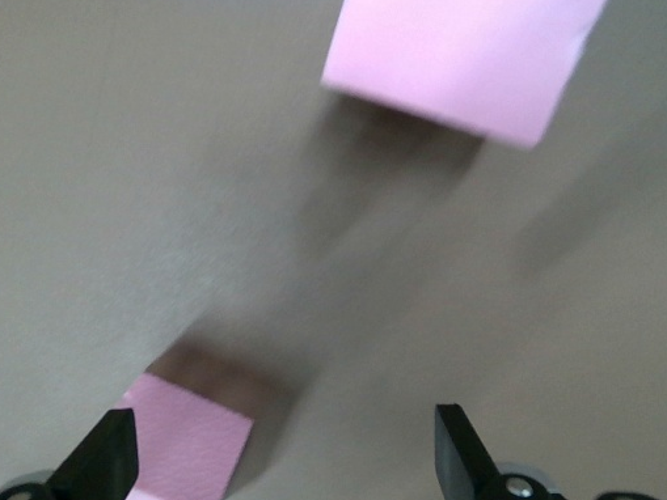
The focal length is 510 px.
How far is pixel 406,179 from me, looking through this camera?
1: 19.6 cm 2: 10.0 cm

1

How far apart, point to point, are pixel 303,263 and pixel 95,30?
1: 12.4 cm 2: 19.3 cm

1

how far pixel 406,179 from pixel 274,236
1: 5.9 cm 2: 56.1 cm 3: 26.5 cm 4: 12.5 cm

1

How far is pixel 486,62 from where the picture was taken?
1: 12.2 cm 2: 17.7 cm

1

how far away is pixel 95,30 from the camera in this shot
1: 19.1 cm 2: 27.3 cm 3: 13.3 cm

1

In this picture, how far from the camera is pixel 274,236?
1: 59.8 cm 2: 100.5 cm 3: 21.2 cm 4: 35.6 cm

3

